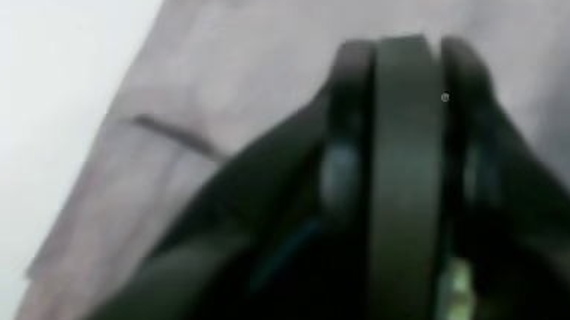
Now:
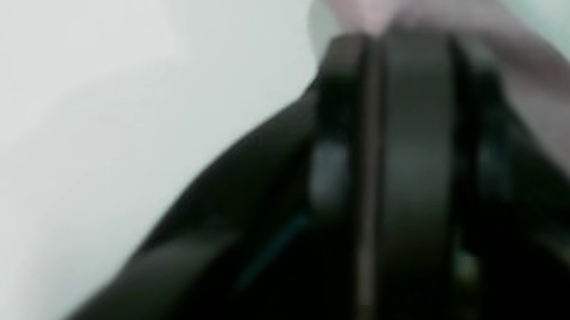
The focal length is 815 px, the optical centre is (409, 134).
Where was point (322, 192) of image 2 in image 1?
on the gripper
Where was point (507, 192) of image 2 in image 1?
on the gripper
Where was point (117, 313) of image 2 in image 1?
on the gripper
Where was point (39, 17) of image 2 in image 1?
out of view
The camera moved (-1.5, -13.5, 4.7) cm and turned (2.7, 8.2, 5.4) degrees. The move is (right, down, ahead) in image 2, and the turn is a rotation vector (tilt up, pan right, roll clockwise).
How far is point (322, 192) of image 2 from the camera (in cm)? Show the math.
Same point in image 1: it moves with the camera, so can't triangulate
Depth ≈ 9.1 cm
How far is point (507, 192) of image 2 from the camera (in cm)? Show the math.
Same point in image 1: it moves with the camera, so can't triangulate
Depth ≈ 9.0 cm
